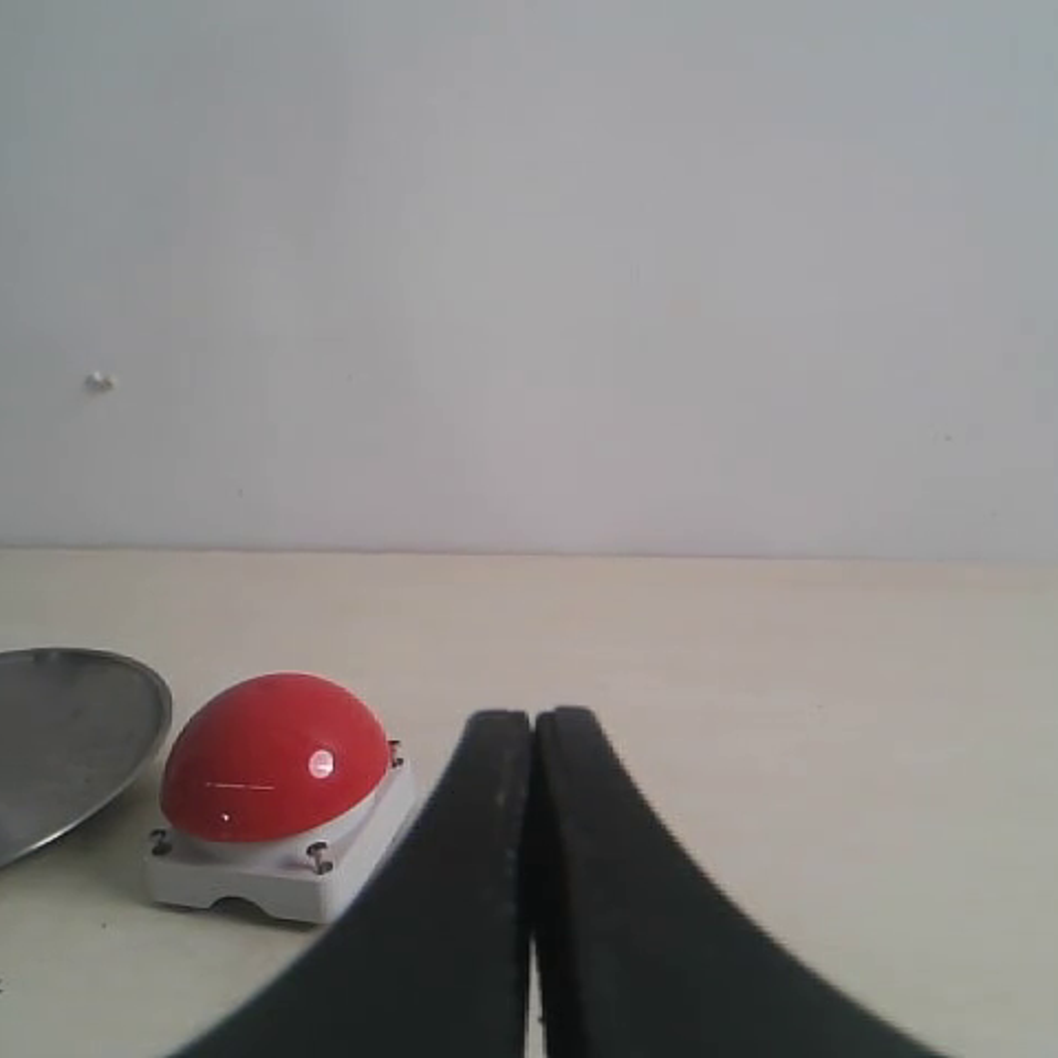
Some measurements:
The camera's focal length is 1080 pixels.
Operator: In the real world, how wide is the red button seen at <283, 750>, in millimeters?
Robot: 88 millimeters
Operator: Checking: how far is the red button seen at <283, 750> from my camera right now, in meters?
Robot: 0.423 meters
